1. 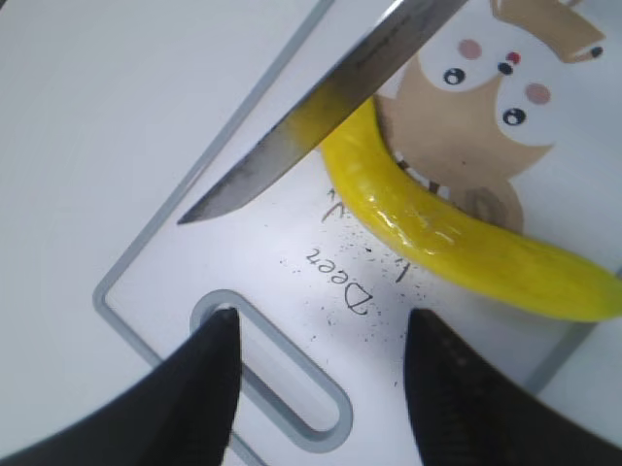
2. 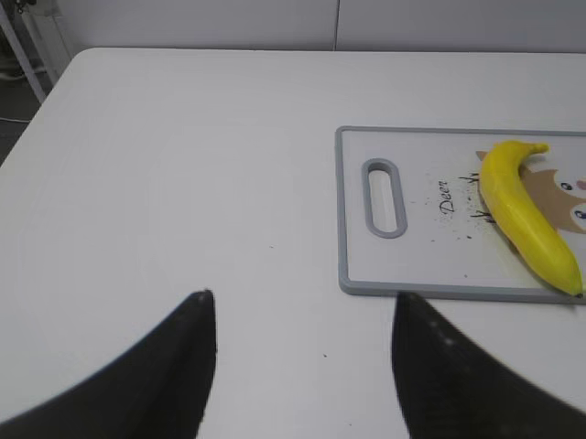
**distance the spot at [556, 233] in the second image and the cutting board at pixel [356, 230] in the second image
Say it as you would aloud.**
one hundred seventy-three millimetres

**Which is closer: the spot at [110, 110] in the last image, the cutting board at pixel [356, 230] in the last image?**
the cutting board at pixel [356, 230] in the last image

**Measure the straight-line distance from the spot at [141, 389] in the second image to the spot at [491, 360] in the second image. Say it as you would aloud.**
sixty-three millimetres

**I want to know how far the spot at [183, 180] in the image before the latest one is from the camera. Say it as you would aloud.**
two hundred ninety-one millimetres

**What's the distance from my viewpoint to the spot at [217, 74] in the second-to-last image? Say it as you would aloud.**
two hundred ninety-seven millimetres

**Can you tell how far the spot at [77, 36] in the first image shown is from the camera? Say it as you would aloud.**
three hundred nineteen millimetres

